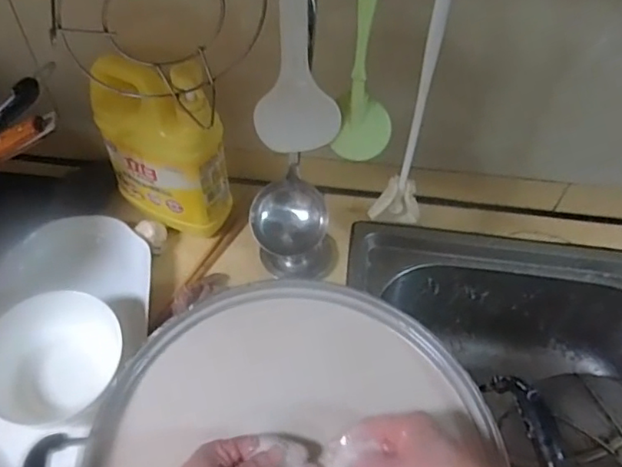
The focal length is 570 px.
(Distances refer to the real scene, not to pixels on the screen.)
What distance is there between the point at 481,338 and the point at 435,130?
0.332 meters

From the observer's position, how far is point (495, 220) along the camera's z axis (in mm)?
722

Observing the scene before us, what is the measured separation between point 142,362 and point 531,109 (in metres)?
0.480

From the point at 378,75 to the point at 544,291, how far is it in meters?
0.365

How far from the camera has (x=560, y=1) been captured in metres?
0.524

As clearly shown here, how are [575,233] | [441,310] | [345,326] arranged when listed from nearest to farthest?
1. [345,326]
2. [575,233]
3. [441,310]

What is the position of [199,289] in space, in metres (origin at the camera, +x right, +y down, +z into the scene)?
(-0.127, 0.062, 0.635)

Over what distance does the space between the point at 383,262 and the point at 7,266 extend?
46.3 centimetres

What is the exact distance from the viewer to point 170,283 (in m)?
0.669

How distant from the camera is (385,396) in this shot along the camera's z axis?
54.7 cm

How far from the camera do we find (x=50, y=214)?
2.429 feet

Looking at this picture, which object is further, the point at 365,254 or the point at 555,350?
the point at 555,350

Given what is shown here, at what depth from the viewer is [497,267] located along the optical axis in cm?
73.4

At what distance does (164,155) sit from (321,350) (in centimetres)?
26.0

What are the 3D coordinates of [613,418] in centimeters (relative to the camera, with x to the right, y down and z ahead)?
(32.3, 19.8, 64.9)

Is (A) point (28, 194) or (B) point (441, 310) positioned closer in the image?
(A) point (28, 194)

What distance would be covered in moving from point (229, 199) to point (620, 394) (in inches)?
19.74

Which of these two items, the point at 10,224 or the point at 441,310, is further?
the point at 441,310

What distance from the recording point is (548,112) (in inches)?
24.83

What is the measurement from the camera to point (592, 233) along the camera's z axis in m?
0.723

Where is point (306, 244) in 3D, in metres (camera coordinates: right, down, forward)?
(-0.005, 0.009, 0.519)

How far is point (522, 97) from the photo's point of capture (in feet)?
2.019

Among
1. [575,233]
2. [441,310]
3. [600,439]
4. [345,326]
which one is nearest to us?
[345,326]
